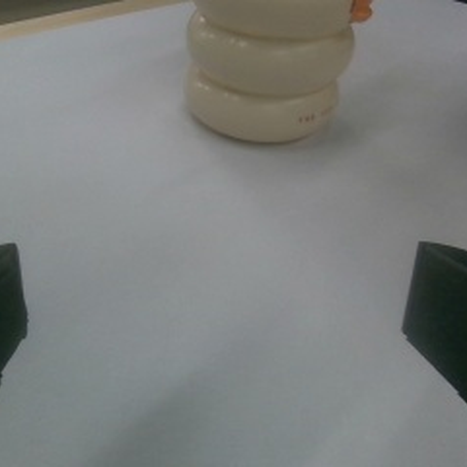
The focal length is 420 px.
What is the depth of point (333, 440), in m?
0.14
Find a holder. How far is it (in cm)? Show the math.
Location: (269, 82)
Opposite edges: (189, 71), (343, 71)
Size in the image = 343 − 189 = 154 px
Actual size ≈ 9.2 cm
Depth = focal length × actual size / size in the image = 420 × 9.2 / 154 = 25.1 cm
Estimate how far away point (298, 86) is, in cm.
23.8
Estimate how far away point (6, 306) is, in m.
0.08
